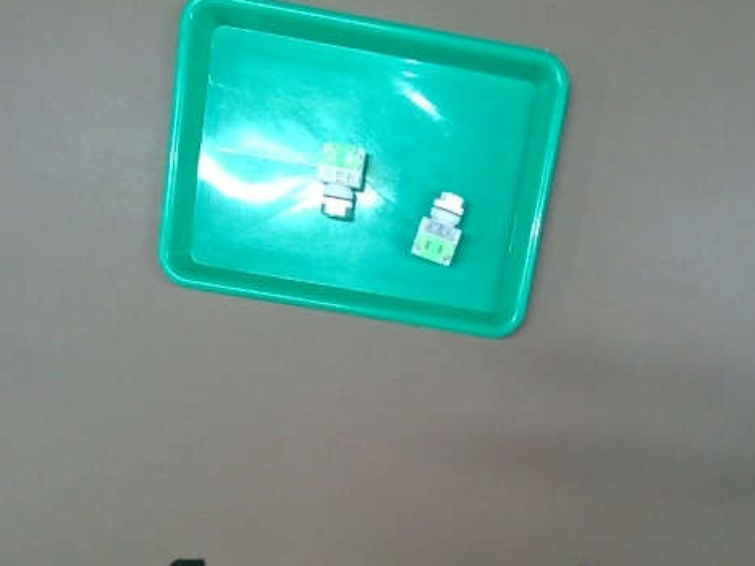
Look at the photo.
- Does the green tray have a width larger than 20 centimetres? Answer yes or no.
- yes
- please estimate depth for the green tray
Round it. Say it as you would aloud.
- fifty-nine centimetres
